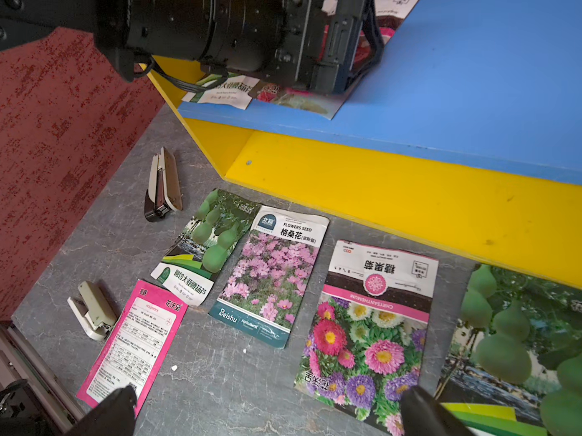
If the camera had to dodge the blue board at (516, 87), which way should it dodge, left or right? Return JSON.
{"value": "left"}
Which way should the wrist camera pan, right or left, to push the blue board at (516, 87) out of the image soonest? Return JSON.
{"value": "left"}
